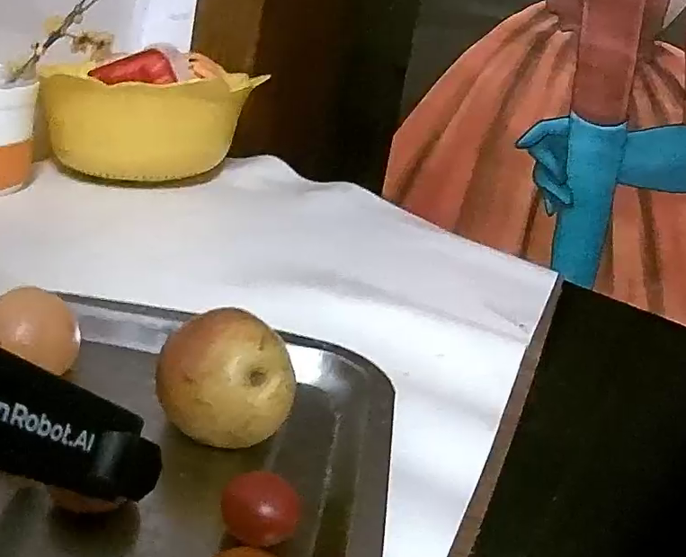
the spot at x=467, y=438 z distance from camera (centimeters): 29.7
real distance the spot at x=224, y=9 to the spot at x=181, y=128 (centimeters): 22.0
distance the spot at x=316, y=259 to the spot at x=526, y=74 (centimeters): 49.1
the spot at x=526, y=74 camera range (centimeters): 81.6
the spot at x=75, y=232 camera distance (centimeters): 45.8
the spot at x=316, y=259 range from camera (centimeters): 48.1
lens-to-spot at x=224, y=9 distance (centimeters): 69.0
